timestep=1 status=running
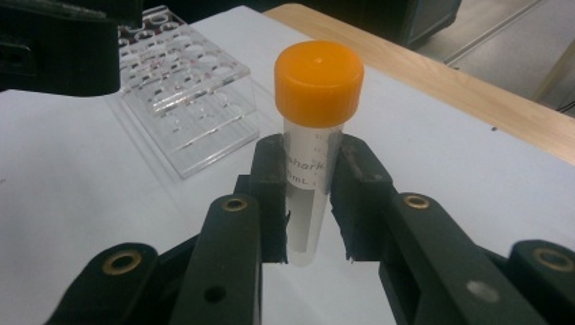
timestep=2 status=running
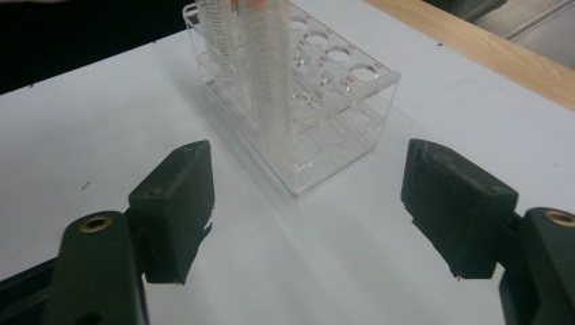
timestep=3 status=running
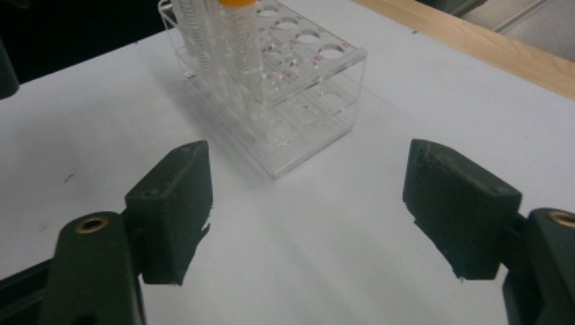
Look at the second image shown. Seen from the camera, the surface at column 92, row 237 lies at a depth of 6.4 centimetres.
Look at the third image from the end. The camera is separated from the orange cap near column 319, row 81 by 5.8 centimetres.
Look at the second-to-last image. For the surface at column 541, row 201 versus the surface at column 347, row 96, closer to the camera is the surface at column 347, row 96.
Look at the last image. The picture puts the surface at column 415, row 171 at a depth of 9.5 centimetres.
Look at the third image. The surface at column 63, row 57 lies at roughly 36.2 centimetres from the camera.
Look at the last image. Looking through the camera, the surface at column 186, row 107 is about 26.6 centimetres away.
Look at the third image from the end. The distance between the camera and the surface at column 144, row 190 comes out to 24.0 centimetres.
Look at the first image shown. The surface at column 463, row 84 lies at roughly 35.4 centimetres from the camera.
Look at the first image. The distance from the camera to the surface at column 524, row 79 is 149.3 centimetres.
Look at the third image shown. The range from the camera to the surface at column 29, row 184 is 21.9 centimetres.
